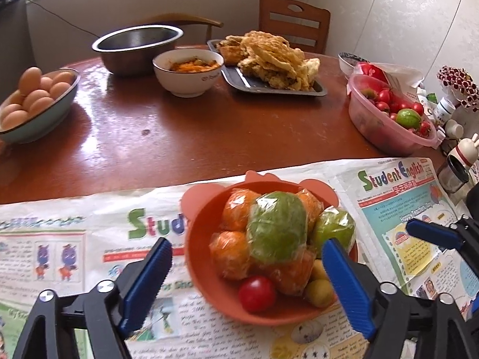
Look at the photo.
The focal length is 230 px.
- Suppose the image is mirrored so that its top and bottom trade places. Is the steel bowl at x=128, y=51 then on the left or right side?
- Left
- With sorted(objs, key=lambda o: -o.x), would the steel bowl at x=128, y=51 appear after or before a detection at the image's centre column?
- After
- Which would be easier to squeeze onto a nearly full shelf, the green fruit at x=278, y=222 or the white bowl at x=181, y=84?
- The green fruit
